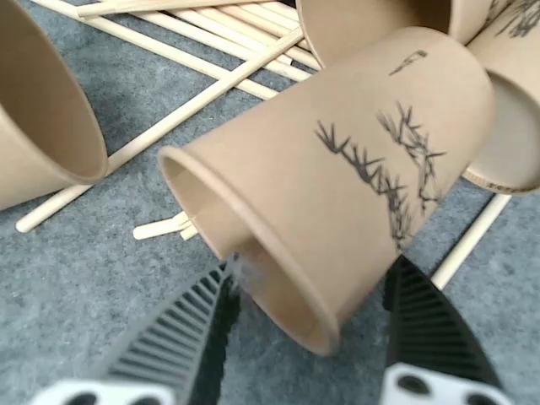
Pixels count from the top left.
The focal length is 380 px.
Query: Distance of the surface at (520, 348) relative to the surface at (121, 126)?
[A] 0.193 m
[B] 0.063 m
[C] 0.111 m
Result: [A]
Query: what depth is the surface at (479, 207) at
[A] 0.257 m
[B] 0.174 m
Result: [B]
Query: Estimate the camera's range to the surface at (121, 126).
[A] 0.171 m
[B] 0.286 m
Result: [A]
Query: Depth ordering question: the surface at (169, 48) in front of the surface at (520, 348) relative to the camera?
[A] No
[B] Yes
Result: [A]
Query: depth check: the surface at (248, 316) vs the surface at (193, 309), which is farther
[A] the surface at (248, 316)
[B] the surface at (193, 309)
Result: [A]
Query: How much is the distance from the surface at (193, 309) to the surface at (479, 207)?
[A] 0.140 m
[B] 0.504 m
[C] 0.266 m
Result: [A]
